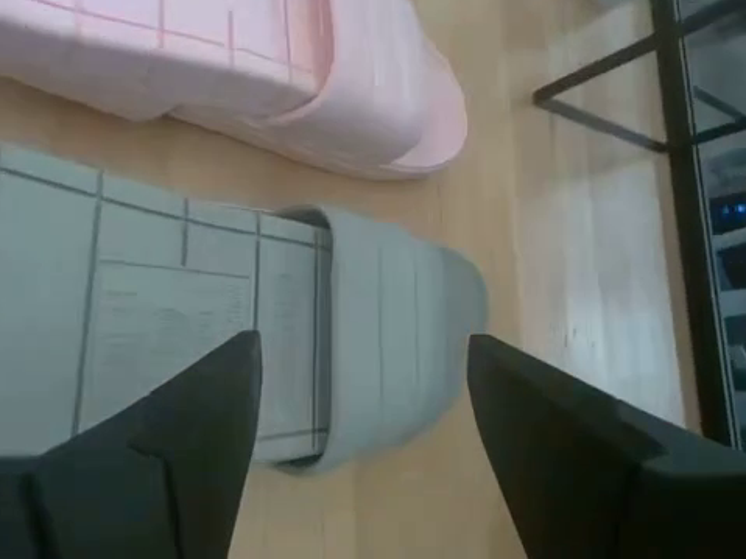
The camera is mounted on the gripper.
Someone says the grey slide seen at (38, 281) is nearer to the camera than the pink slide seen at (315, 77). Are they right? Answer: yes
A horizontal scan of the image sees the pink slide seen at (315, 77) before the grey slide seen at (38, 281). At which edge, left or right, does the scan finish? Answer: left
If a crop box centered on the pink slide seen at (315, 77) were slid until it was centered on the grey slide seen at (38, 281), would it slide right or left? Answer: left
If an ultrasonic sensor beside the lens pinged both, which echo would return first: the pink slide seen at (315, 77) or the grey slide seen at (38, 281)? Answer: the grey slide
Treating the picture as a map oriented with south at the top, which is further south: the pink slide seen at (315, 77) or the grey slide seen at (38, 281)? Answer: the pink slide
